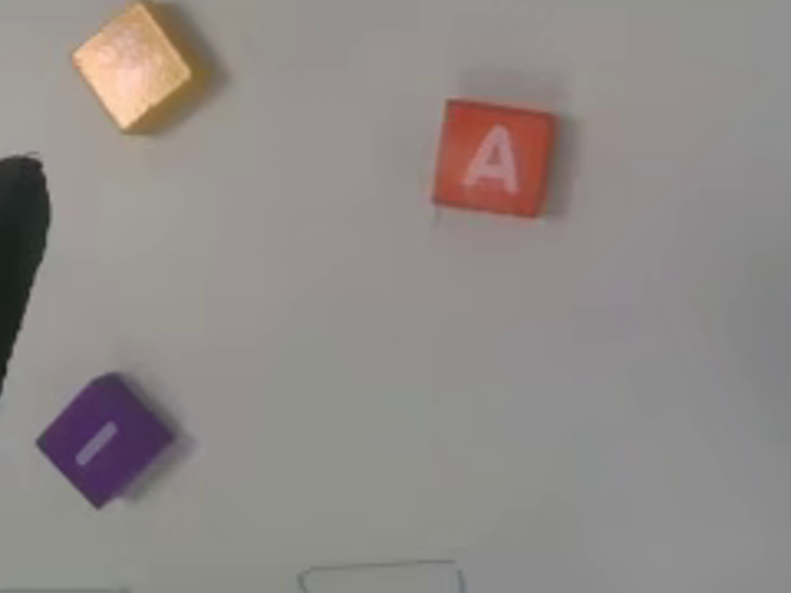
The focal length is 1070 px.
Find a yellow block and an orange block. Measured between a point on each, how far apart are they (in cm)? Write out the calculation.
Yellow block: pixel (133, 60), depth ≈ 31.8 cm
Orange block: pixel (489, 153), depth ≈ 30.0 cm
Offset in the image plane ≈ 10.7 cm
Depth offset = 31.8 - 30.0 = 1.8 cm
Total distance = sqrt(offset in the image plane^2 + depth offset^2) = sqrt(10.7^2 + 1.8^2) = 10.9 cm
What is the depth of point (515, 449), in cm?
31.9
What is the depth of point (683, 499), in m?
0.311
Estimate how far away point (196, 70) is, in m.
0.319
